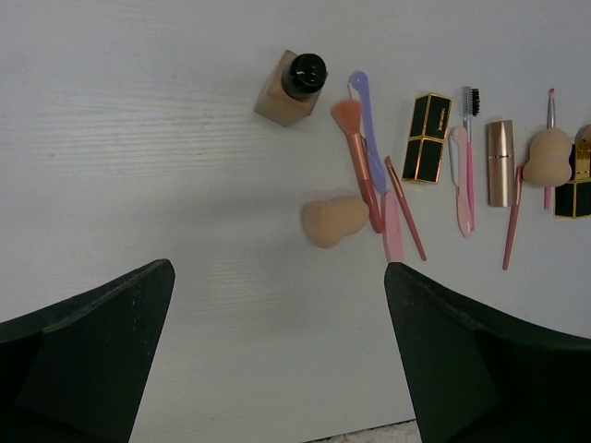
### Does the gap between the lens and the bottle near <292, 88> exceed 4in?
yes

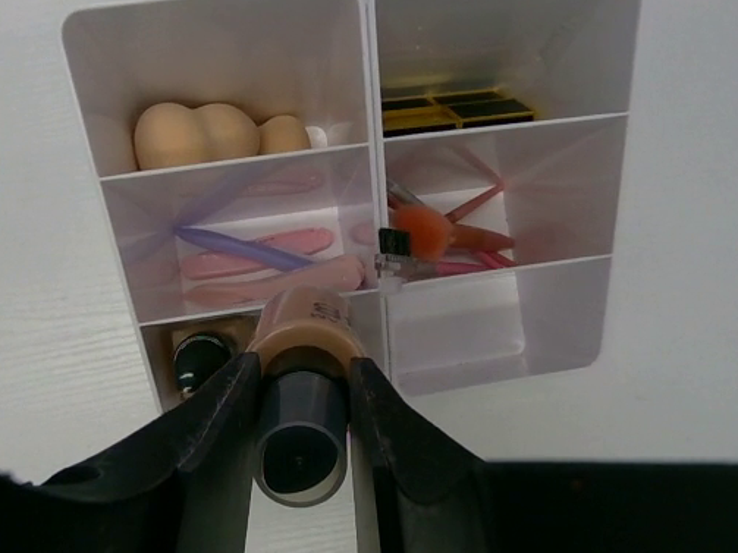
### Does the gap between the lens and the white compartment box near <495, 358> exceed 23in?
no

